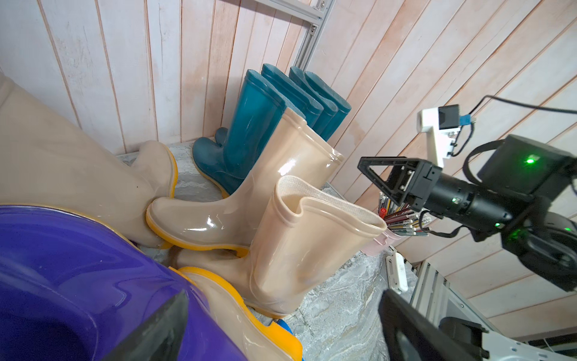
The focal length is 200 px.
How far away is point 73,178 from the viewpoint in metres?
0.236

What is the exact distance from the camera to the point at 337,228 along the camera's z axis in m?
0.231

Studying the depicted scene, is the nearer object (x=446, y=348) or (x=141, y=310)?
(x=446, y=348)

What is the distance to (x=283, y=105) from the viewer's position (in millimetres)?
365

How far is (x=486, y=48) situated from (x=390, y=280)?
1.843 ft

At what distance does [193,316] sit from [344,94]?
27.25 inches

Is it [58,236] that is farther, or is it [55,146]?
[55,146]

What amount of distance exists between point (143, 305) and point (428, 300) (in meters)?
0.679

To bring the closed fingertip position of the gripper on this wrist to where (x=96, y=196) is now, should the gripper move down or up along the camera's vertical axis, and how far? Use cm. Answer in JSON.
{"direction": "up", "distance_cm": 3.7}

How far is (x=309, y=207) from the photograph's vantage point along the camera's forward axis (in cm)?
22.1

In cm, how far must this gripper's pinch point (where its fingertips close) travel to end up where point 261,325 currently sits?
24.5

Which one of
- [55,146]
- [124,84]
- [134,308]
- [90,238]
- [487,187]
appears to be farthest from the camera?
[124,84]

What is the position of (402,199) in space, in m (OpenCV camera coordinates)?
(0.161, 0.019, 0.273)

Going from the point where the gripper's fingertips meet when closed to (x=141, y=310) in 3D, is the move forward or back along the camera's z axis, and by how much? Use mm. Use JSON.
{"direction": "forward", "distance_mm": 84}

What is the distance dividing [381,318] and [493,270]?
73.7cm

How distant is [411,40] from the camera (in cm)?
52.8

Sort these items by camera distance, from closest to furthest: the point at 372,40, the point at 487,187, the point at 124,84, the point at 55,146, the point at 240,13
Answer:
the point at 55,146 < the point at 487,187 < the point at 124,84 < the point at 240,13 < the point at 372,40

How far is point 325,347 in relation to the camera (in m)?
0.388

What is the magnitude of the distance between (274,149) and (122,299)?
8.26 inches

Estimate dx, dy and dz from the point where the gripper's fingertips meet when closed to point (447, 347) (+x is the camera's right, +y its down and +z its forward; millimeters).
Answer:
(50, -5, -35)

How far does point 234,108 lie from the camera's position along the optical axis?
2.160 feet

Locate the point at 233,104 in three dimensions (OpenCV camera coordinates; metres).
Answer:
(-0.160, -0.242, 0.650)

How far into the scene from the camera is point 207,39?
47.7cm

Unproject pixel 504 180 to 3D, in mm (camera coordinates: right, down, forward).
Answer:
(273, -4, 248)

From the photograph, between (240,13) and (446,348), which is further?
(240,13)

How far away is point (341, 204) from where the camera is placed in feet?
0.794

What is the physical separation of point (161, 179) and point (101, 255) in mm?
209
